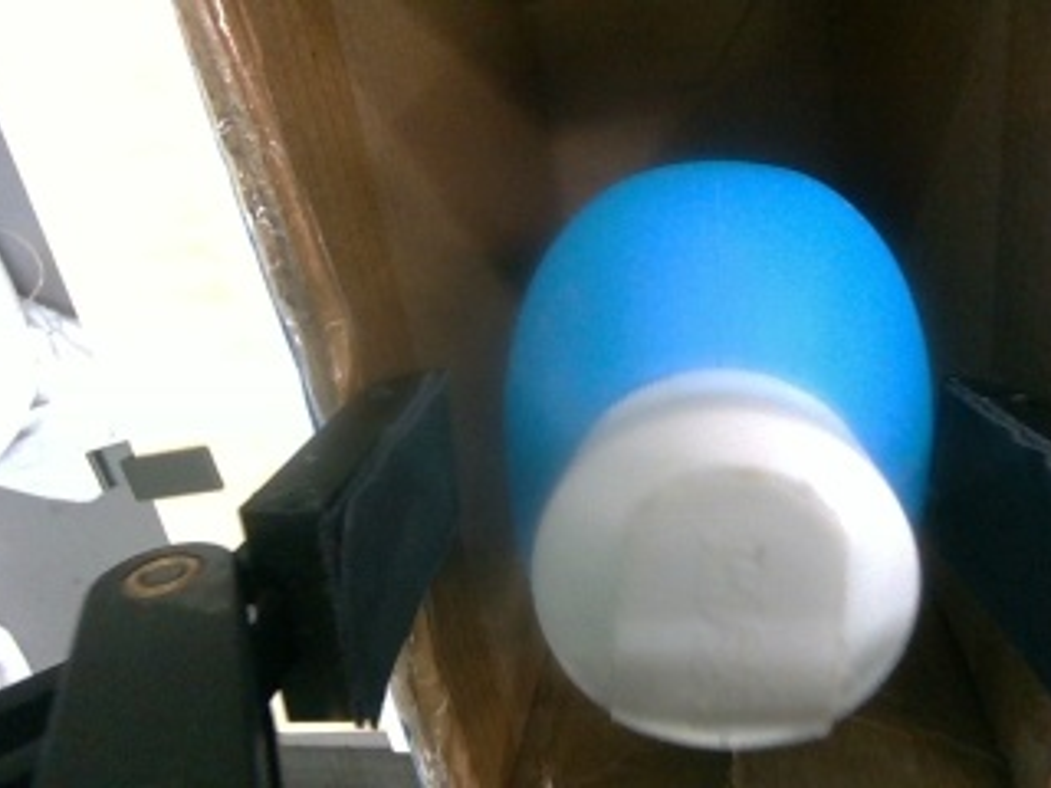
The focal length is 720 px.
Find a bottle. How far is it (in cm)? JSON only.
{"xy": [674, 526], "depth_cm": 5.8}
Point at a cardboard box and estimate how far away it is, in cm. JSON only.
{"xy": [428, 123], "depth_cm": 12.7}
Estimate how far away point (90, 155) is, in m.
0.269
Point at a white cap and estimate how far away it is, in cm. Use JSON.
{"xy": [730, 566], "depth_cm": 5.8}
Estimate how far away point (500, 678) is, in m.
0.131
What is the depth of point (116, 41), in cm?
25.1
